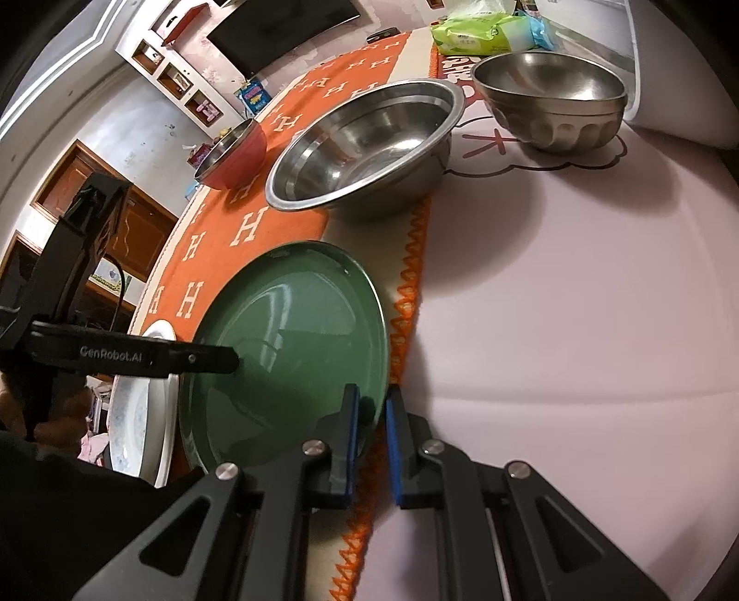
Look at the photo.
<question>From the camera's viewpoint, is the surface at (442, 195) closer in than the surface at (523, 379)? Write 1 for yes and 0 for no.</question>
<answer>0</answer>
<question>What depth would a depth sensor at the camera report for the surface at (500, 165)? A rough figure will do. Tell me briefly.</question>
<answer>Depth: 162 millimeters.</answer>
<question>Say how far the surface at (500, 165) is from the surface at (557, 432). A rough figure will do. Tell me briefly.</question>
<answer>That's roughly 169 millimeters.</answer>
<question>Which is closer to the camera if you compare the surface at (280, 378) and the surface at (587, 441)? Tell me briefly.</question>
<answer>The nearer one is the surface at (587, 441).</answer>
<question>How far from the camera would you say the surface at (303, 478) is? A rough figure will do. Tell me briefly.</question>
<answer>Close to 65 millimeters.</answer>
<question>Distance of the surface at (442, 195) relative to the surface at (523, 379)? A rough figure will do. Tell me briefly.</question>
<answer>roughly 127 millimeters</answer>
